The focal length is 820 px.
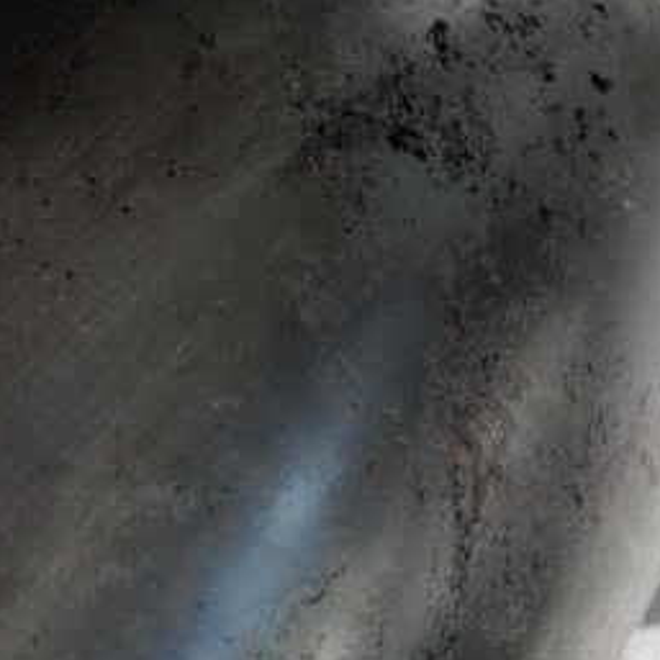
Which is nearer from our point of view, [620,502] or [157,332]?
[157,332]

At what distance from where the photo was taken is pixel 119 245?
1.58 metres

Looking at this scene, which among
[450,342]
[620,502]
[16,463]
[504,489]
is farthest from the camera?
[620,502]

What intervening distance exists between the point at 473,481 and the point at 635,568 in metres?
0.71

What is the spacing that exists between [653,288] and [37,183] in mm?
1388

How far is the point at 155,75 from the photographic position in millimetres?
1623

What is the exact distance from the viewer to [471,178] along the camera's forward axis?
170 cm

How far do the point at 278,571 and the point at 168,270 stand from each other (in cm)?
58

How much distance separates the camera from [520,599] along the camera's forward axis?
1929 mm

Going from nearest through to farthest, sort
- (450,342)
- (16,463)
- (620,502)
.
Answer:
(16,463) < (450,342) < (620,502)

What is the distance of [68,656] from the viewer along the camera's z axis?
1.56 metres

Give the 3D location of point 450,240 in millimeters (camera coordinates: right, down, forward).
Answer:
(253, -195, 1697)

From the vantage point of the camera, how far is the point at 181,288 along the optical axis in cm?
158

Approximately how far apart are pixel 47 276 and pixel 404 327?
0.69 metres

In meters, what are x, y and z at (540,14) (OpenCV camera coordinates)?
(0.48, -0.72, 1.74)

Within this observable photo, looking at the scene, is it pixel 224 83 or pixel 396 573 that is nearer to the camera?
pixel 224 83

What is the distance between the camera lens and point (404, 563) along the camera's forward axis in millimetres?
1745

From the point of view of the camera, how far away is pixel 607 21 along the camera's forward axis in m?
1.77

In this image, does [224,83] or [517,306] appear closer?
[224,83]

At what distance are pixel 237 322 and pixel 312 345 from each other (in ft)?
0.49

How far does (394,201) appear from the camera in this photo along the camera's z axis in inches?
65.6

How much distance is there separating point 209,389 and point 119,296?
237mm

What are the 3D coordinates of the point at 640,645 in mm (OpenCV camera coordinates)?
(1471, 1411, 4212)
